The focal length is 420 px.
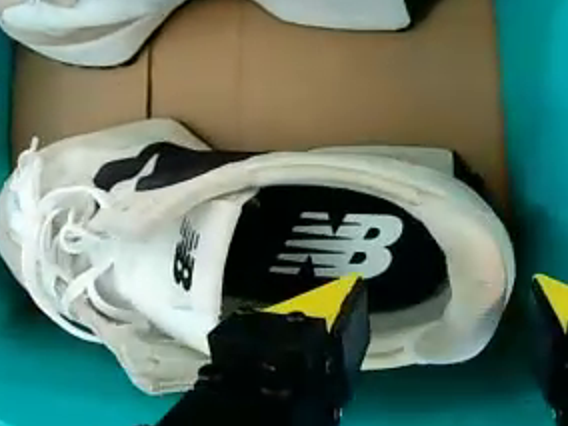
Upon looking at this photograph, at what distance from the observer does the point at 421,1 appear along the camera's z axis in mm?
200

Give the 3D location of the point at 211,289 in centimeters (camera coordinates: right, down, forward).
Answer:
(-2.4, 2.4, 13.0)

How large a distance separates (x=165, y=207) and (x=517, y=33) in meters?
0.17

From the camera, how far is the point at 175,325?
5.76 inches

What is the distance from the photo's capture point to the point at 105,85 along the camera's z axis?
0.25m

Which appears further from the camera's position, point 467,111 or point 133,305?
point 467,111

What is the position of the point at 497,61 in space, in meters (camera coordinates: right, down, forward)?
(0.112, -0.082, 0.194)

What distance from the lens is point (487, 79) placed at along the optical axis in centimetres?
19.7

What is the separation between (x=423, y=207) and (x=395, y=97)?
4.34 inches

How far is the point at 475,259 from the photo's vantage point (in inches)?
4.56

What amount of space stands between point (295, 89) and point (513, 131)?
11.9 cm

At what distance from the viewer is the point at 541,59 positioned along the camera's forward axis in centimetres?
14.1

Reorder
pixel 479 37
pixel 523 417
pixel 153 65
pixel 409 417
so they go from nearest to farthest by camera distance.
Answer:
pixel 523 417, pixel 409 417, pixel 479 37, pixel 153 65

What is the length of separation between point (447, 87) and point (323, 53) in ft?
0.23

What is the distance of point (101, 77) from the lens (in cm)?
25.4

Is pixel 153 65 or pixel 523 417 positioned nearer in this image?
pixel 523 417

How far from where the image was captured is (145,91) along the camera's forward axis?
0.25m

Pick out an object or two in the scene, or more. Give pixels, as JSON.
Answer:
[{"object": "dark insole", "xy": [331, 241]}]
